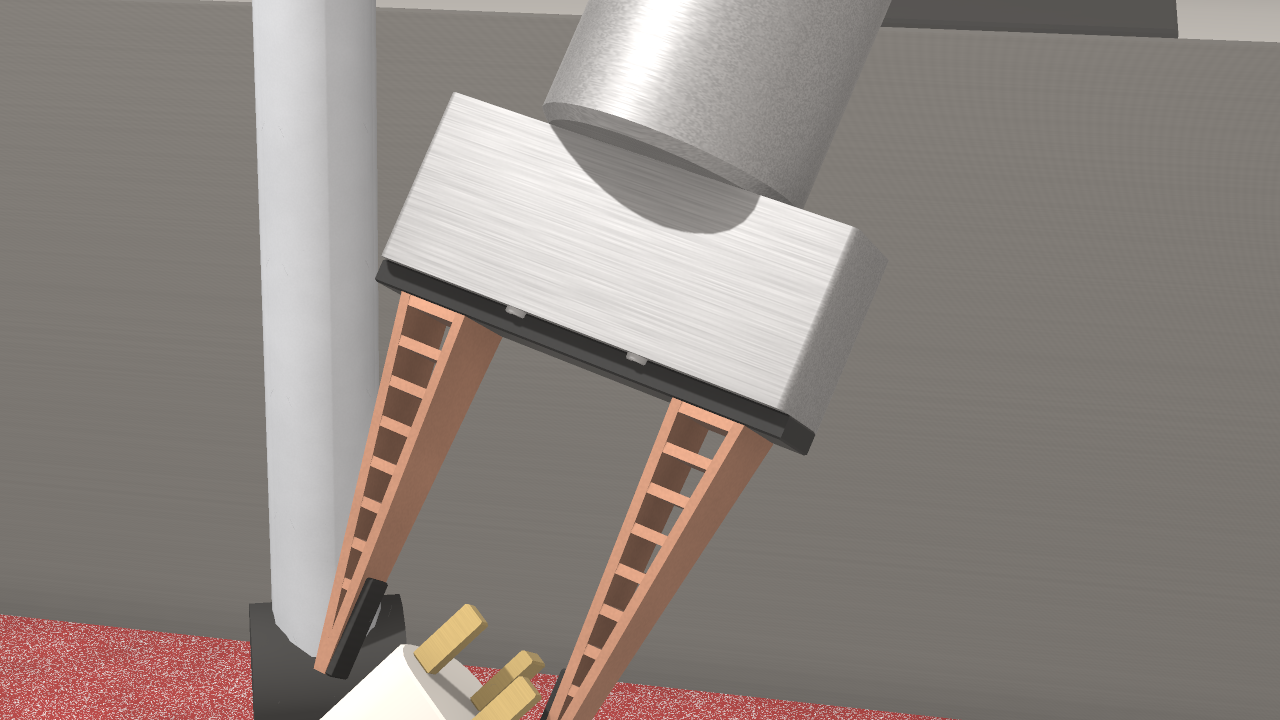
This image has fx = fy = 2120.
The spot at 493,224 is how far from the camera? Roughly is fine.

About 0.5 metres.

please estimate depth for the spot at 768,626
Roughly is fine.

About 1.4 metres.

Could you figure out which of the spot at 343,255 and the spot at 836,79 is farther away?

The spot at 343,255.

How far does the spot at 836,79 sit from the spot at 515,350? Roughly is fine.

About 0.9 metres.

